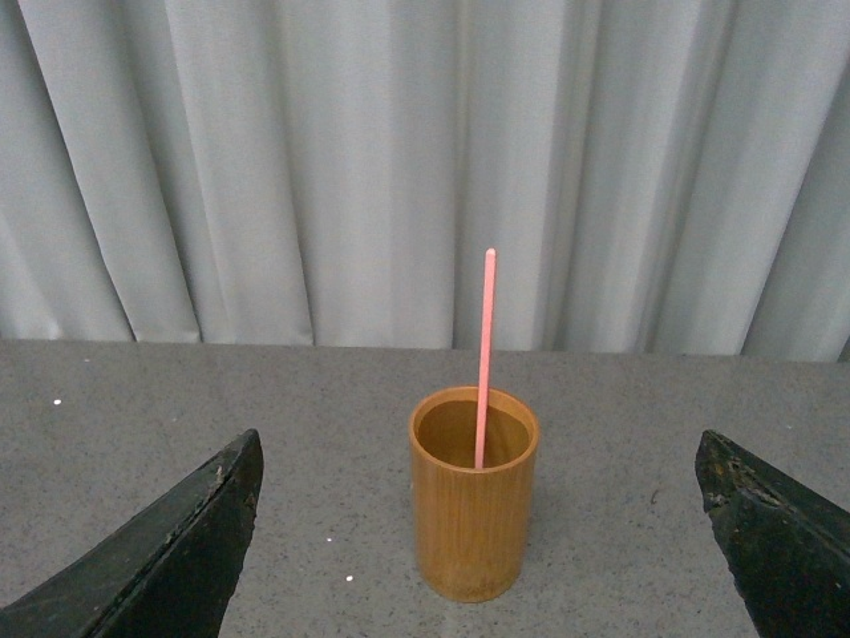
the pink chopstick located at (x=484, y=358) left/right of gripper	right
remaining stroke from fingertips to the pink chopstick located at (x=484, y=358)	22.6 cm
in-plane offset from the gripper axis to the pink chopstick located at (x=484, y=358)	right 3.1 cm, down 13.0 cm
